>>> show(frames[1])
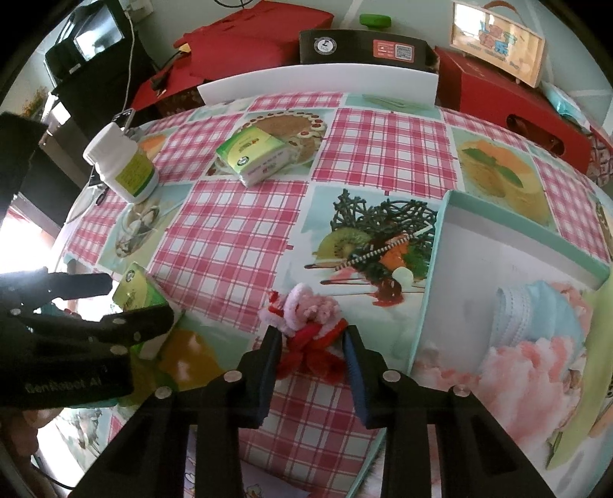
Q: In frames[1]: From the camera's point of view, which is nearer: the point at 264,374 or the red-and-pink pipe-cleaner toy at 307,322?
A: the point at 264,374
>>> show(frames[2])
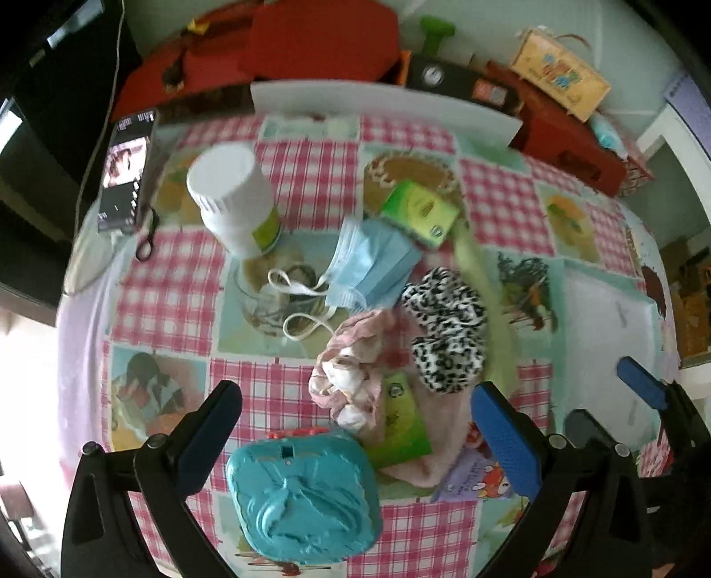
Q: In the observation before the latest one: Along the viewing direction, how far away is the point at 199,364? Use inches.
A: about 5.2 inches
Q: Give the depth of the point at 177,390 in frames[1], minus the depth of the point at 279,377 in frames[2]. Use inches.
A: -3.2 inches
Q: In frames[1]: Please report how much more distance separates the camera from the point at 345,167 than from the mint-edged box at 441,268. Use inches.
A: about 1.9 inches
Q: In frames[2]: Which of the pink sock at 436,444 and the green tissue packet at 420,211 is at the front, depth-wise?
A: the pink sock
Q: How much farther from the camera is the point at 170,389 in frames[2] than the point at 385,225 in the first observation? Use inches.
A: 1.5 inches
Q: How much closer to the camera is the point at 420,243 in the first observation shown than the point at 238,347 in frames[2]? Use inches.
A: 2.7 inches
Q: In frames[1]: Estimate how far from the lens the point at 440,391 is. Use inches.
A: about 2.7 inches
